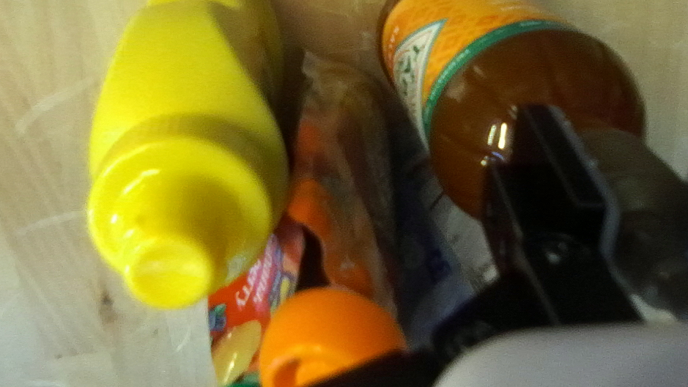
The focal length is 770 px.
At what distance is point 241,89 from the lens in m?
0.184

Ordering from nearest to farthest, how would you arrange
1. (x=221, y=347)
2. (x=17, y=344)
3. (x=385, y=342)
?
(x=385, y=342) → (x=221, y=347) → (x=17, y=344)

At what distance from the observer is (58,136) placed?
0.300 m

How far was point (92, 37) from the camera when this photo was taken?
0.926 ft

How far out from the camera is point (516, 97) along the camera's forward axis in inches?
7.22

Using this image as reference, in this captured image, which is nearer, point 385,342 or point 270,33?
point 385,342

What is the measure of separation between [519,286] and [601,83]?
0.269ft

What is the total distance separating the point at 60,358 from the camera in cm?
35.0

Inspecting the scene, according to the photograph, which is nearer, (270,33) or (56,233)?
(270,33)

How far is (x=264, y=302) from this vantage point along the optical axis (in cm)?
23.6

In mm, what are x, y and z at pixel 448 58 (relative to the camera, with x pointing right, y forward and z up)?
(27, 201, 36)

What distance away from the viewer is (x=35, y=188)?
0.310 metres

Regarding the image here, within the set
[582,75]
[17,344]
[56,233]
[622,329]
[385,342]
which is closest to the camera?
[622,329]

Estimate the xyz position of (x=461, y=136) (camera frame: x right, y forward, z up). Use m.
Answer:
(0.029, 0.189, 0.014)

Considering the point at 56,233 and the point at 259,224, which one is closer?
the point at 259,224

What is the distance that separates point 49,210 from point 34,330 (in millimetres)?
62

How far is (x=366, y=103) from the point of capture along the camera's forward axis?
0.253m

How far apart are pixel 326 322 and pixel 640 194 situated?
68 millimetres

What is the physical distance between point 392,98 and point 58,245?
0.503 feet

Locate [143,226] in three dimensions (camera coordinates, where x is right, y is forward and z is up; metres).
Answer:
(-0.040, 0.154, -0.006)

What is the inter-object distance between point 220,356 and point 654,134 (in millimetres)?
202

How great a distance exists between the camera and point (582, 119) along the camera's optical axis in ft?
0.596

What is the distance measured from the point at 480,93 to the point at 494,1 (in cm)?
4.6
